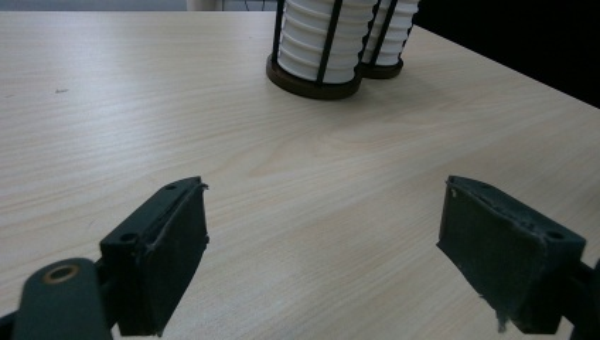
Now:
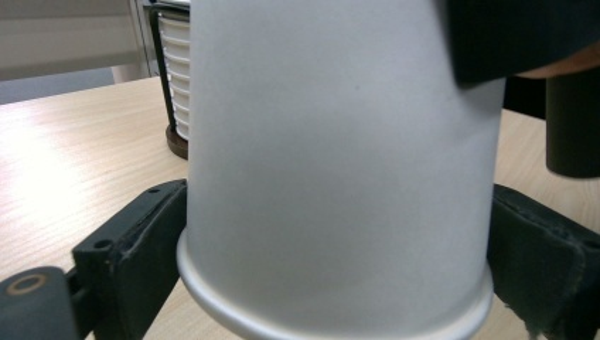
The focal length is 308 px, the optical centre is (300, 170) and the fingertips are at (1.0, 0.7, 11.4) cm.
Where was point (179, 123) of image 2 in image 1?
[281, 54]
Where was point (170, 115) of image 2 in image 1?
[275, 45]
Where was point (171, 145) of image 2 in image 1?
[271, 73]
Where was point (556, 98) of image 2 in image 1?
out of view
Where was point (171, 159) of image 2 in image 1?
[267, 87]
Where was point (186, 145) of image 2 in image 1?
[284, 75]
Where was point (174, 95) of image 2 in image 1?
[286, 26]
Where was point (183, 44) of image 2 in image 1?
out of view
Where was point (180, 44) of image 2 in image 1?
out of view
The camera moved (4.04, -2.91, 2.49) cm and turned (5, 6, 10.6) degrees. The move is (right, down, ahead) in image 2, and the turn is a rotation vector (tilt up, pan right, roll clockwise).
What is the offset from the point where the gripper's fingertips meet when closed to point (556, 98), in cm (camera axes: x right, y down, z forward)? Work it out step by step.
Same point in image 1: out of view, so can't triangulate
Estimated depth ≈ 13.4 cm
Right of the camera ≈ 11.3 cm
Down from the camera ≈ -3.2 cm
From the fingertips = (right, down, depth) − fingertips = (11.3, -3.2, 13.4) − (1.0, 0.7, 11.4) = (10.3, -3.9, 2.0) cm
Would the fingertips close on that exact spot? no
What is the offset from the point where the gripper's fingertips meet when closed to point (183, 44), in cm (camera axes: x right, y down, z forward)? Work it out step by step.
Same point in image 1: out of view, so can't triangulate
Estimated depth ≈ 24.0 cm
Right of the camera = (x − centre x) × depth ÷ focal length = (183 − 300) × 24.0 ÷ 308 = -9.1 cm
Down from the camera = (y − centre y) × depth ÷ focal length = (44 − 170) × 24.0 ÷ 308 = -9.8 cm
From the fingertips = (right, down, depth) − fingertips = (-9.1, -9.8, 24.0) − (1.0, 0.7, 11.4) = (-10.1, -10.5, 12.6) cm
Would the fingertips close on that exact spot? no
